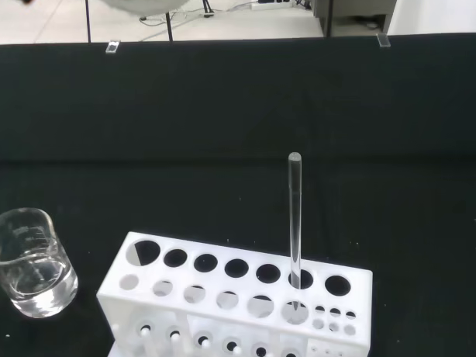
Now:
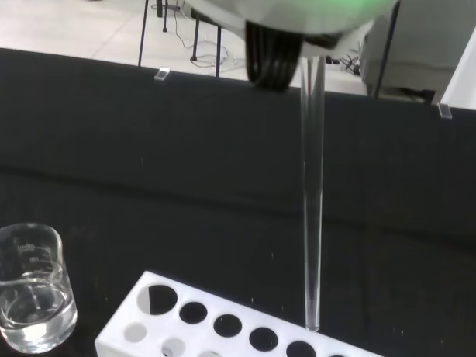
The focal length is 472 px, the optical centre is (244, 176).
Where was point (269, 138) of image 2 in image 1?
[224, 93]
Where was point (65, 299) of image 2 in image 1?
[64, 267]
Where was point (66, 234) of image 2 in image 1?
[54, 213]
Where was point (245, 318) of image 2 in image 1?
[219, 254]
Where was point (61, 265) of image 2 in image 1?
[55, 238]
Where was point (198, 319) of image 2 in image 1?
[180, 262]
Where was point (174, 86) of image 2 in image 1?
[127, 56]
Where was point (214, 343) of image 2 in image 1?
[196, 278]
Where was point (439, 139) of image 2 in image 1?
[379, 68]
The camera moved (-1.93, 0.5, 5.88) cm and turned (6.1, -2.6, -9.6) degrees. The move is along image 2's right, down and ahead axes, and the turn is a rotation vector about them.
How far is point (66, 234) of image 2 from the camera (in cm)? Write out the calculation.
In image 1: (54, 213)
Lens distortion: small
Corrected for the turn = (54, 213) rotated by (-6.1, 2.6, 9.6) degrees = (69, 232)
Shift in x = 69 - 66 = 3 px, too small to triangulate
Depth by eye: about 53.6 cm
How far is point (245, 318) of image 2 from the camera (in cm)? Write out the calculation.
In image 1: (219, 254)
Lens distortion: small
Corrected for the turn = (219, 254) rotated by (-6.1, 2.6, 9.6) degrees = (223, 303)
Shift in x = 223 - 245 = -22 px
Pixels from centre = 223 - 244 = -21 px
Depth = (focal length * move right - pixels from centre * move ahead) / shift = (472 * (-1.93) - (-21) * 5.88) / (-22) = (-910.96 - (-123.48)) / (-22) = -787.48 / (-22) = 35.8 cm
